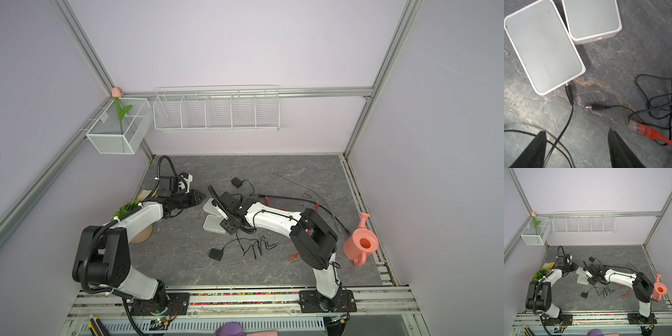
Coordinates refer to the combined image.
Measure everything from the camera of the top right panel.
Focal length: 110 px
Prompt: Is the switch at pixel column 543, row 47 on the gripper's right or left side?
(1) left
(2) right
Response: 1

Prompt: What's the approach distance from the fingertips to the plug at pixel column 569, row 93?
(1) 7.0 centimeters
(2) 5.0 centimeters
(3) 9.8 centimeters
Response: 1

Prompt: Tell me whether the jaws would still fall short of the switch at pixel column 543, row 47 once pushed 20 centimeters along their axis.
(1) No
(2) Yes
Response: 1

